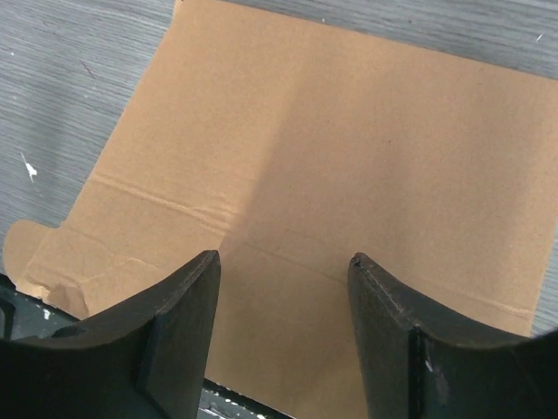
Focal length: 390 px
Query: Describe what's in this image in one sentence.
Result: A flat brown piece of cardboard with crease lines lies on a grey wood-grain surface, with two dark gripper fingers in the foreground and a dark object partly visible at the lower left.
Query: What's the camera depth reading for pixel [316, 331]?
Result: about 0.146 meters
Query: From where the camera stands, is pixel [334, 41] or pixel [498, 156] closer?
Result: pixel [498, 156]
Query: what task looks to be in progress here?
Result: Probably handling or folding a creased sheet of cardboard, though the exact step isn't clear.
Query: Give the depth of the point seen at [345, 146] relative to the camera.
Result: about 0.163 meters
Query: From pixel [316, 331], how far is the point seen at [345, 146]?
Result: about 0.075 meters
